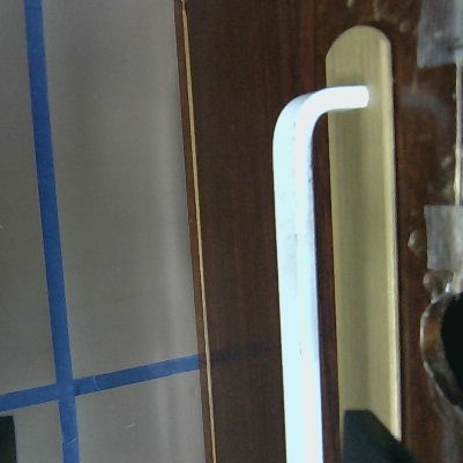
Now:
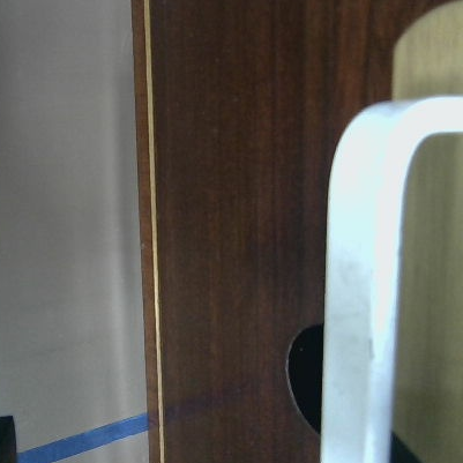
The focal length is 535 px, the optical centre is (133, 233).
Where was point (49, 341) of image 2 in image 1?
[119, 291]
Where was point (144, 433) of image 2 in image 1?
[196, 371]
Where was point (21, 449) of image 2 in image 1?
[99, 372]
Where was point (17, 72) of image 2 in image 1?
[93, 94]
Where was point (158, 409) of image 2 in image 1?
[205, 352]
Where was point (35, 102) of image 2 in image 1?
[106, 115]
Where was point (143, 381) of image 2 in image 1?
[194, 329]
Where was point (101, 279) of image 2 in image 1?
[158, 247]
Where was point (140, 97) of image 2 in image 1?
[183, 108]
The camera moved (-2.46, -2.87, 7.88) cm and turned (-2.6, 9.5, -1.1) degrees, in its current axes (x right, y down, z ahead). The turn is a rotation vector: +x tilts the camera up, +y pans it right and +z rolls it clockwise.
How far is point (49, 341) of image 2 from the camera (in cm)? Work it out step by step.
Match in image 1: (119, 291)
Lens distortion: small
Without the rotation = (119, 291) rotated by (2.6, -9.5, 1.1) degrees = (28, 266)
Disparity in y = 266 - 341 = -75 px
Pixels from centre = 266 - 233 = 33 px
Depth = (focal length · move down - pixels from centre · move ahead) / disparity = (535 · (-2.87) - 33 · 7.88) / (-75) = (-1535.45 - 260.04) / (-75) = -1795.49 / (-75) = 23.9 cm
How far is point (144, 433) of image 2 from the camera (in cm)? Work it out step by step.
Match in image 1: (196, 371)
Lens distortion: small
Without the rotation = (196, 371) rotated by (2.6, -9.5, 1.1) degrees = (104, 345)
Disparity in y = 345 - 433 = -88 px
Pixels from centre = 345 - 233 = 112 px
Depth = (focal length · move down - pixels from centre · move ahead) / disparity = (535 · (-2.87) - 112 · 7.88) / (-88) = (-1535.45 - 882.56) / (-88) = -2418.01 / (-88) = 27.5 cm
